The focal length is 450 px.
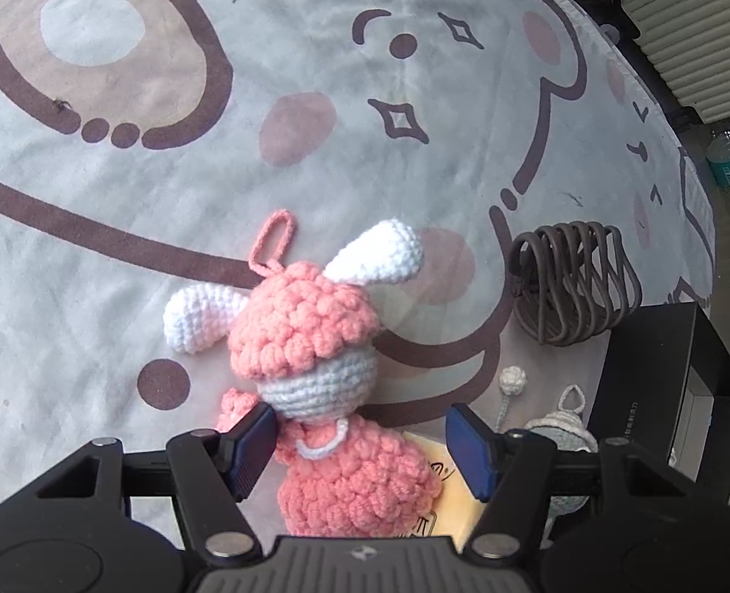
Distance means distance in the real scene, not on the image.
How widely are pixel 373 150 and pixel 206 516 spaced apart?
0.19m

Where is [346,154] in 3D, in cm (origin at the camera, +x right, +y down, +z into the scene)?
(-0.9, -6.8, 21.0)

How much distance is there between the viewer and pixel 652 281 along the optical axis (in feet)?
1.12

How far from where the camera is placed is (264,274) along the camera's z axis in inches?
7.33

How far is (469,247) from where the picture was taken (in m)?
0.24

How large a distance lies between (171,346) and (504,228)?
191mm

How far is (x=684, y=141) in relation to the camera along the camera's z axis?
2.708ft

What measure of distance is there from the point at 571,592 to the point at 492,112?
0.893 feet

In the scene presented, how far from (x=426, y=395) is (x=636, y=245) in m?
0.25

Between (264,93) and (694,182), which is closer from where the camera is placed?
(264,93)

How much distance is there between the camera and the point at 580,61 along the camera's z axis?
32.2cm

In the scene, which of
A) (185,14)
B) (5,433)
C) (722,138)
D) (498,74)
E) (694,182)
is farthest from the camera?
(722,138)

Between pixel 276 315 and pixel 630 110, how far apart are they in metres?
0.40

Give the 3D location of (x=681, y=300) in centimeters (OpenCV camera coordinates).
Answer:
(32.0, 0.2, 37.4)

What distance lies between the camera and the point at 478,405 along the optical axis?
0.23 meters

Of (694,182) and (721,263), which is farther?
(721,263)

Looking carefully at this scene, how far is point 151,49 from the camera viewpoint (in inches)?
6.76

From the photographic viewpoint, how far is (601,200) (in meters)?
0.31

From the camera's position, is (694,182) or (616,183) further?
(694,182)

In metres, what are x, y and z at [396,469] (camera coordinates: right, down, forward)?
(0.011, 0.061, 0.151)

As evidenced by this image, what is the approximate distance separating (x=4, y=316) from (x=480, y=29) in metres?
0.33

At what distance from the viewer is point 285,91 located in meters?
0.20

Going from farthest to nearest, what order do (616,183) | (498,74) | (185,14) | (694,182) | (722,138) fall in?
1. (722,138)
2. (694,182)
3. (616,183)
4. (498,74)
5. (185,14)
